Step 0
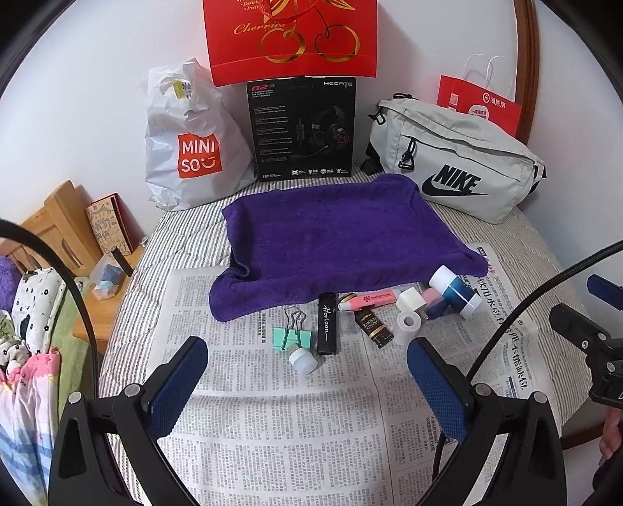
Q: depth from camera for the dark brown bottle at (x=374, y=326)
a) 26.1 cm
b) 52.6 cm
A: a) 26.1 cm
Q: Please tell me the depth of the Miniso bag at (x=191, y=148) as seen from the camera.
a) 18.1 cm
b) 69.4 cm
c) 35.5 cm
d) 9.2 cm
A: c) 35.5 cm
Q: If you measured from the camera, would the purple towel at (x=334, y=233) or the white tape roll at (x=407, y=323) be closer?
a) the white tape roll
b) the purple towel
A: a) the white tape roll
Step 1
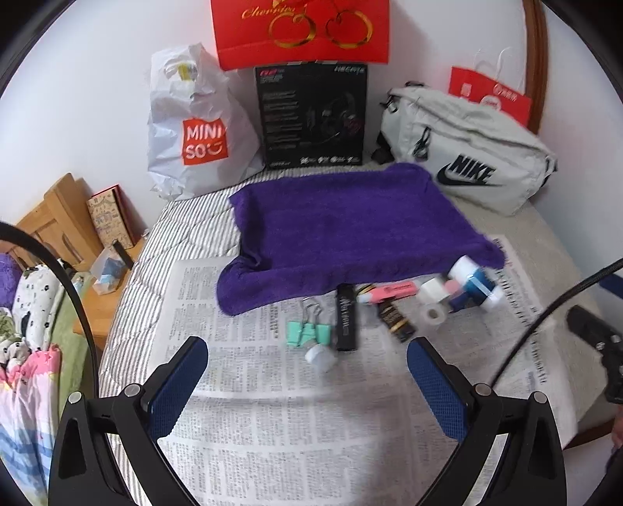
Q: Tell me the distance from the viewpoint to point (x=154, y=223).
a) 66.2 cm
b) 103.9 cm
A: a) 66.2 cm
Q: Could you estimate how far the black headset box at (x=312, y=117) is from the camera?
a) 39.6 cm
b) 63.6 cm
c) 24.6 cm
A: a) 39.6 cm
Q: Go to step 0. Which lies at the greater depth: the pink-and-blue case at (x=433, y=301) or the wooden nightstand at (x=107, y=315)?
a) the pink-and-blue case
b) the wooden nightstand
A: b) the wooden nightstand
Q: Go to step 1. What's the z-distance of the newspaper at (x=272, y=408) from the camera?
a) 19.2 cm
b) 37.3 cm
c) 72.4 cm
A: a) 19.2 cm
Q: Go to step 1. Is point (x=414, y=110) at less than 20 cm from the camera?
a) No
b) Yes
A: a) No
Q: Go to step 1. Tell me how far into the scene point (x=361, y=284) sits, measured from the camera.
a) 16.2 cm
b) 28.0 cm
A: b) 28.0 cm
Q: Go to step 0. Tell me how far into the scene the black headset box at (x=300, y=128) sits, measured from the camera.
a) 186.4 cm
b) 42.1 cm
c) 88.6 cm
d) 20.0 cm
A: b) 42.1 cm
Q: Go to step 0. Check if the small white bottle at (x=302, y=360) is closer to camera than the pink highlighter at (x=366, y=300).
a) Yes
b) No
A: a) Yes
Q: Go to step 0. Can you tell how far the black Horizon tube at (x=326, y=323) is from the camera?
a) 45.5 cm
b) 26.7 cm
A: b) 26.7 cm
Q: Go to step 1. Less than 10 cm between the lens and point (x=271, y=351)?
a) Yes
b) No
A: b) No
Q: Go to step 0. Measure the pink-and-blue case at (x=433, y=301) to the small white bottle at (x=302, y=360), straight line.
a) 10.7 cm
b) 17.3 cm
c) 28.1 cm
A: b) 17.3 cm
